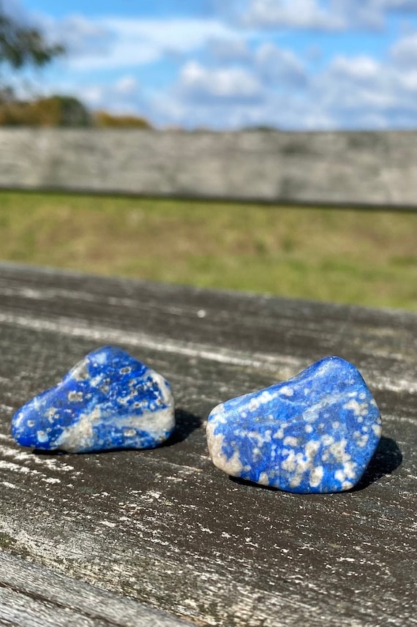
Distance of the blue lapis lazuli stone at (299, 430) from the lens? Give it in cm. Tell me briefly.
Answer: Looking through the camera, the blue lapis lazuli stone at (299, 430) is about 18.7 cm away.
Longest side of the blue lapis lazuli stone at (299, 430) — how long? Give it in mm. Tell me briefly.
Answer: Lengthwise, the blue lapis lazuli stone at (299, 430) comes in at around 29 mm.
